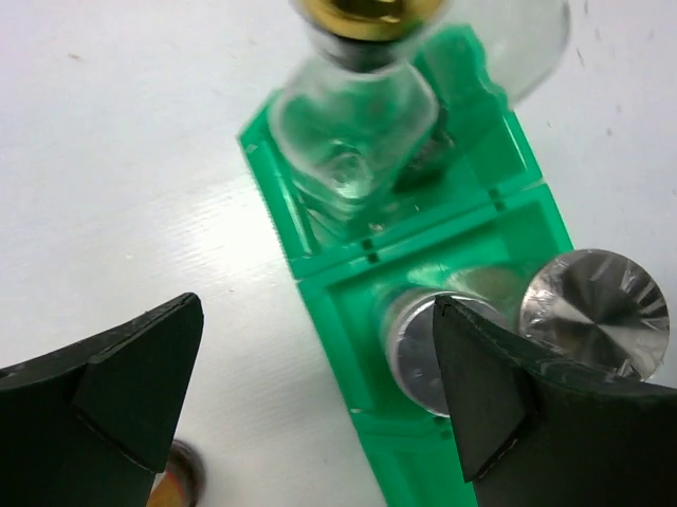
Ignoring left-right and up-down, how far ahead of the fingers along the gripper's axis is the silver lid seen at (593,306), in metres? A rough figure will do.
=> 0.02 metres
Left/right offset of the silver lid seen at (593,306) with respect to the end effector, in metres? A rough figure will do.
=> 0.12 metres to the right
